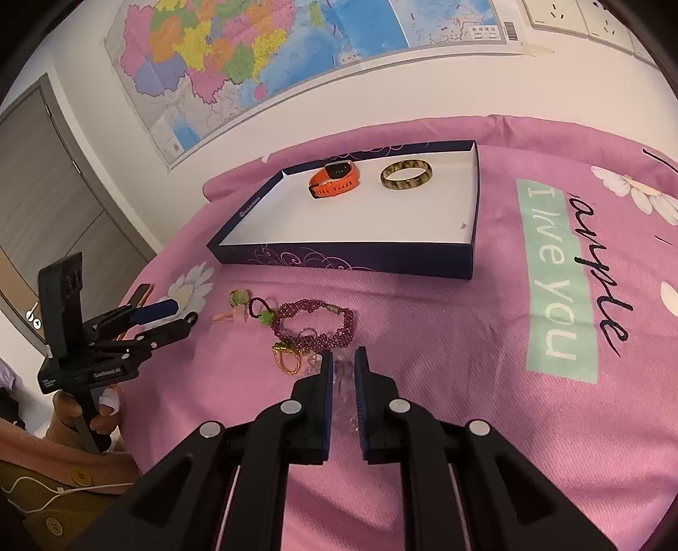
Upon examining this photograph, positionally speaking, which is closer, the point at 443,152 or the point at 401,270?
the point at 401,270

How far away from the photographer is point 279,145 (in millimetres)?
445

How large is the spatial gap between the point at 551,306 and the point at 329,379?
0.139 m

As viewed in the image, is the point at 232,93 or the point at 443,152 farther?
the point at 232,93

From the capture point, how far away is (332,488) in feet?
0.353

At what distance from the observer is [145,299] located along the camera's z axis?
361 mm

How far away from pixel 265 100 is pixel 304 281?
0.387 metres

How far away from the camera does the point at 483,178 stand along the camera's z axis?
0.225 meters

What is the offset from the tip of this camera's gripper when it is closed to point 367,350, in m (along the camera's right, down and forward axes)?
(0.015, -0.001, 0.029)

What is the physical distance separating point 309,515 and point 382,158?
0.358m

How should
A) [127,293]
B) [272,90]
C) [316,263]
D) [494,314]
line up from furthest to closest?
[127,293], [272,90], [316,263], [494,314]

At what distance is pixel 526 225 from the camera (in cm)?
16.7

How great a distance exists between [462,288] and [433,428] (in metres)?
0.116

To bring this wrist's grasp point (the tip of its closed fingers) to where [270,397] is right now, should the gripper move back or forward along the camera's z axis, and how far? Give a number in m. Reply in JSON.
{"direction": "forward", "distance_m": 0.031}

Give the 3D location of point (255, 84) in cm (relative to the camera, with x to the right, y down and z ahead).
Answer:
(-15.5, -38.1, 34.1)

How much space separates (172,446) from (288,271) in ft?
0.639

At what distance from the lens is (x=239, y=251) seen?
26.3 centimetres

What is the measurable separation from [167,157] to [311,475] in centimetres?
88.7

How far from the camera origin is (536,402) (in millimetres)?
95

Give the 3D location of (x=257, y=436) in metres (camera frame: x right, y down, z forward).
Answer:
(-0.023, 0.040, 0.061)

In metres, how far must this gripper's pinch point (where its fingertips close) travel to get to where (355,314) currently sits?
0.056

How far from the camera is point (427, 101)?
0.910 feet

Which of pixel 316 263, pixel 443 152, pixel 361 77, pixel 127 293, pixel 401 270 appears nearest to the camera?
pixel 401 270

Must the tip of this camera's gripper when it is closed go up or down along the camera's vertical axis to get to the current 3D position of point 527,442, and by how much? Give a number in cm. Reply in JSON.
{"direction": "down", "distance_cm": 3.5}

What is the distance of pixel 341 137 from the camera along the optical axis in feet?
1.209

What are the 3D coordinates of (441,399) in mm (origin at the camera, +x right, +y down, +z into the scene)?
(53, 55, 120)

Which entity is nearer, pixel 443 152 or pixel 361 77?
pixel 443 152
